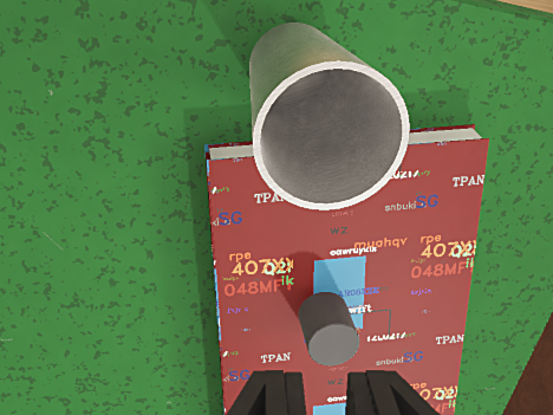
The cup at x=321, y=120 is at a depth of 38.6 cm.
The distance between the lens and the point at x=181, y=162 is 41.9 cm.
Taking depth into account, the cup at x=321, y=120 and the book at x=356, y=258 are 9.5 cm apart.
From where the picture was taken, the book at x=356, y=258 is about 43.9 cm away.
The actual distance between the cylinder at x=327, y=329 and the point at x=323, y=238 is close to 5.2 cm.
